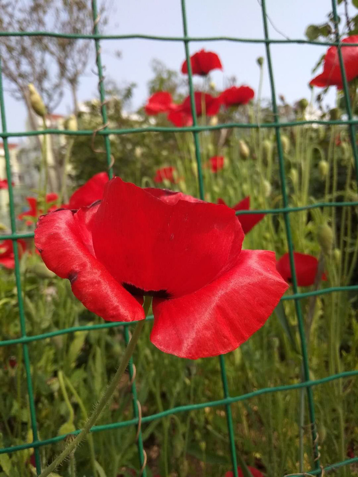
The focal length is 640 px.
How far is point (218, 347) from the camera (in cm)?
21.7
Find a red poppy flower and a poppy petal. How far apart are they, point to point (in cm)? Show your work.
Red poppy flower: pixel (164, 267), depth ≈ 21.9 cm
Poppy petal: pixel (163, 240), depth ≈ 21.7 cm
Difference across the image ≈ 0.9 cm
Depth difference = 21.9 − 21.7 = 0.2 cm
Total distance = √(difference across the image² + depth difference²) = √(0.9² + 0.2²) = 0.9 cm
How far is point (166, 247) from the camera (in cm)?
21.8
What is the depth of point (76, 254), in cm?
21.5
